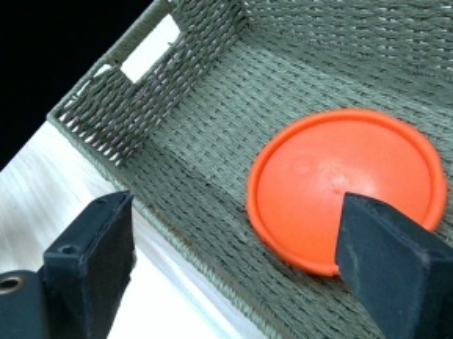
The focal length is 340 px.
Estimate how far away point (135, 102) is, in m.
0.386
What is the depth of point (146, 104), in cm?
39.7
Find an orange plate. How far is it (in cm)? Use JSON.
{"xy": [348, 149], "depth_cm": 28.9}
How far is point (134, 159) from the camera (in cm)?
41.8
